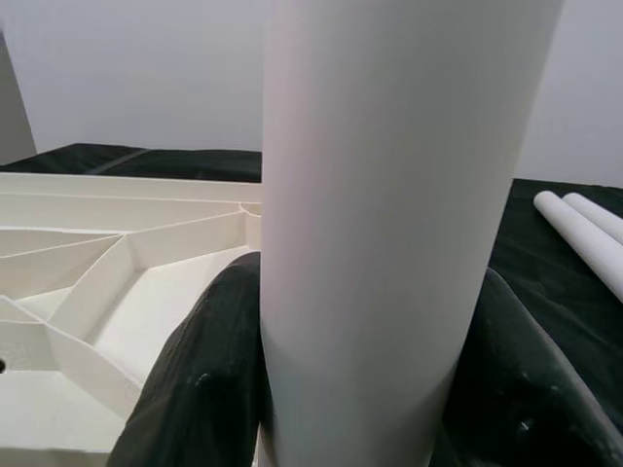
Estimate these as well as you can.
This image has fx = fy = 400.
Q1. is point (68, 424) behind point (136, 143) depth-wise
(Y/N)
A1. N.

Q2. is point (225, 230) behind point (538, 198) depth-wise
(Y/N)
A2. N.

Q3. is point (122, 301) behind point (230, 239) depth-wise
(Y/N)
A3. N.

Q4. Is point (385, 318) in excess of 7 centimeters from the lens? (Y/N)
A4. N.

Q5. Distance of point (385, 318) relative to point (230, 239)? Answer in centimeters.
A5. 30.7

